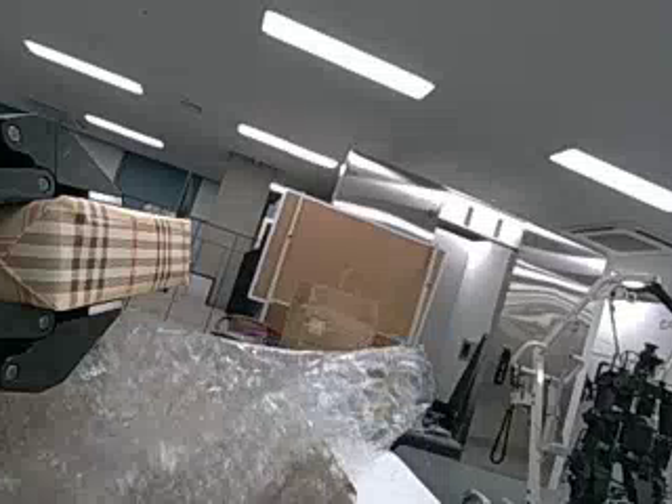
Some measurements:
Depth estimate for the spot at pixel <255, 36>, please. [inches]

130.3 in

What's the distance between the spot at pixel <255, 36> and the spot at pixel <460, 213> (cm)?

248.4 cm

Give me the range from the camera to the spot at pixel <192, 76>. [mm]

4311 mm

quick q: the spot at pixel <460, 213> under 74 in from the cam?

No

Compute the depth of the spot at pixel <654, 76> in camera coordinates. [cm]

256.3 cm

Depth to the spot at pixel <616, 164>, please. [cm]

361.0 cm

